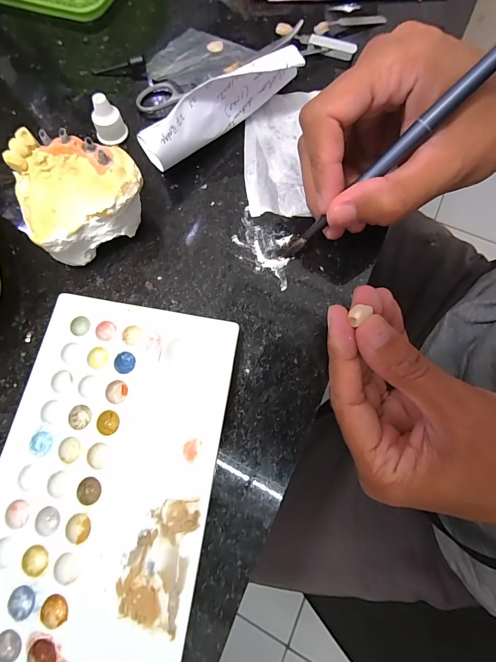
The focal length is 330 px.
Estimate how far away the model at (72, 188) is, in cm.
17.7
